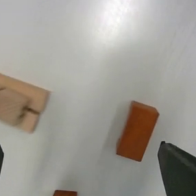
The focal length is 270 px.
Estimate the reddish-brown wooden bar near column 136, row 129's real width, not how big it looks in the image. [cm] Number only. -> 3.1
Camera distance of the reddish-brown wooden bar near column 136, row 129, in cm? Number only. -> 29.7
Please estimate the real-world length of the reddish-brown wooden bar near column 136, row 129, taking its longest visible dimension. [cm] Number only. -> 6.3
